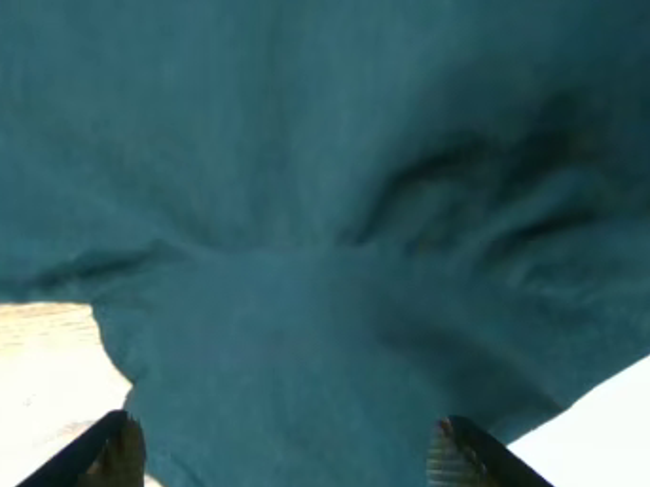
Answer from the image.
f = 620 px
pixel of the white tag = Not in view.
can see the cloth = Y.
